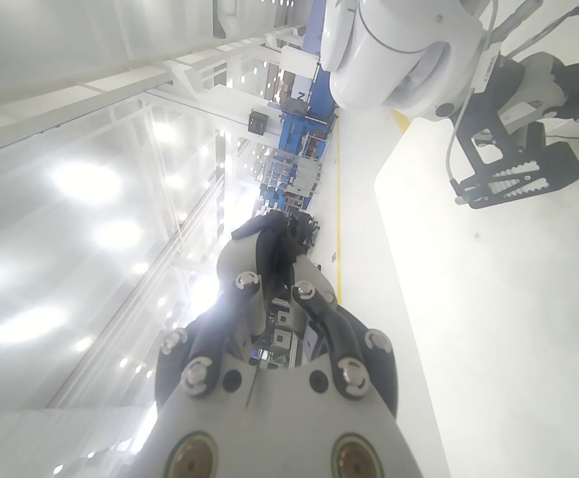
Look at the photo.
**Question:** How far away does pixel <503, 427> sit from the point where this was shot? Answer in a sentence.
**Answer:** It's roughly 0.23 m from the lens.

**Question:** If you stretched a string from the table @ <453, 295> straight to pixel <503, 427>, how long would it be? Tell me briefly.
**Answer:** 0.17 m or so.

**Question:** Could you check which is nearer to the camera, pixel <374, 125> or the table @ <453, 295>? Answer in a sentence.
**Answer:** The table @ <453, 295> is nearer.

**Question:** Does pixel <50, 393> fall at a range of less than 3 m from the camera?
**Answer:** No.

